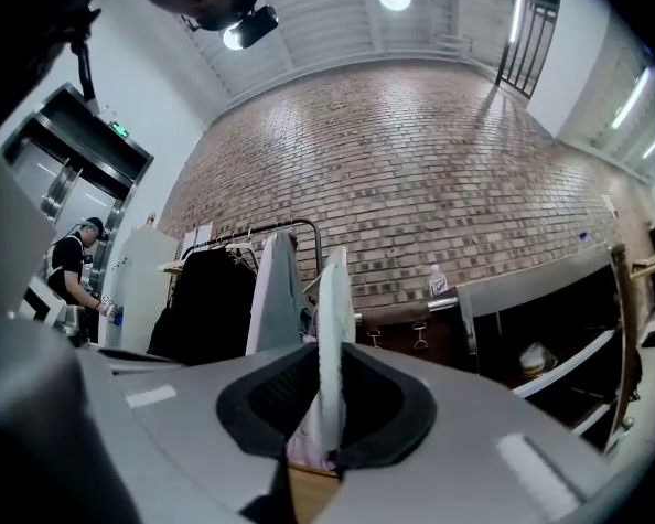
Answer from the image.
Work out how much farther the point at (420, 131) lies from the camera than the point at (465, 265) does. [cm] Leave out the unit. 35.2
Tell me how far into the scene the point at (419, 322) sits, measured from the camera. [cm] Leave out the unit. 32.5
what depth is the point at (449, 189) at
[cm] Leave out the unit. 85.3
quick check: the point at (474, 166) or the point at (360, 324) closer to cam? point at (360, 324)
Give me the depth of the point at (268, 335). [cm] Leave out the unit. 39.5
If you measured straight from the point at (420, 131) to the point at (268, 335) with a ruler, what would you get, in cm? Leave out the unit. 171.3
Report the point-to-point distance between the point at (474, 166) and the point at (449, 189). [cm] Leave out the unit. 36.9
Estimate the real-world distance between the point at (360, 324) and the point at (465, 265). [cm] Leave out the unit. 73.1
